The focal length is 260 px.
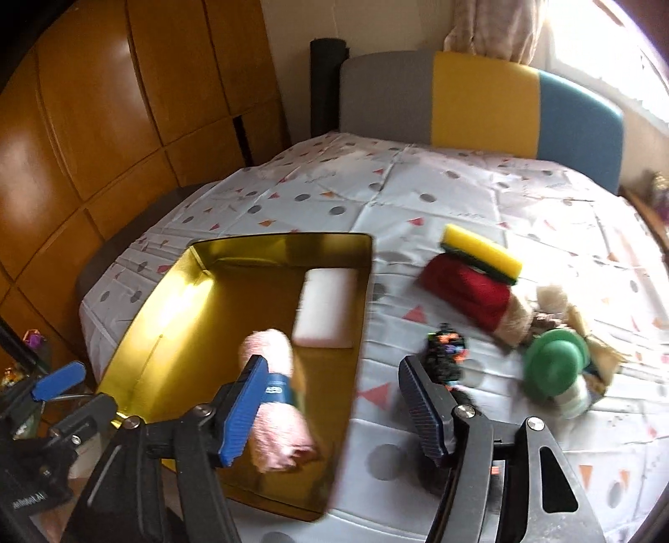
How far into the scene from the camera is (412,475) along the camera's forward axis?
0.156 meters

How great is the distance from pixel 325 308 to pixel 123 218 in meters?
0.908

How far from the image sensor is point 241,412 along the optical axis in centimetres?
8.0

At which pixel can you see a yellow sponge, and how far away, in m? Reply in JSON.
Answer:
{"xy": [481, 253], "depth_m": 0.235}

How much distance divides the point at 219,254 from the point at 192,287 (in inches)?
2.53

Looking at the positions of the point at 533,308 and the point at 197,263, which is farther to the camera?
the point at 197,263

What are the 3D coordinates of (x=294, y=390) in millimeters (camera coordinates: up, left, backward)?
(-90, 35, -220)

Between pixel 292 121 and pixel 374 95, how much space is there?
68.7 centimetres

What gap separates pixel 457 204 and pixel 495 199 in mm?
104

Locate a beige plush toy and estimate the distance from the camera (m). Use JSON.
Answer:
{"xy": [552, 299], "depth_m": 0.211}

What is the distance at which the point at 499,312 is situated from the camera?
0.227m

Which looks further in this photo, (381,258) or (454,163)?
(454,163)

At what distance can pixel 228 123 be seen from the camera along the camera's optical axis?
0.934 meters

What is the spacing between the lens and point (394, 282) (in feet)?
0.971

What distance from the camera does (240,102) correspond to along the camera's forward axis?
0.932 meters

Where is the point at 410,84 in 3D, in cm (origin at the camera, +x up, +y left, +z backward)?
(71.6, -26.7, -64.2)

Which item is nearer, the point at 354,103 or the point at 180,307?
the point at 180,307

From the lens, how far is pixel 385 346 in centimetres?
24.1

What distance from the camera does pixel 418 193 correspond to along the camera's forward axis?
0.450 m
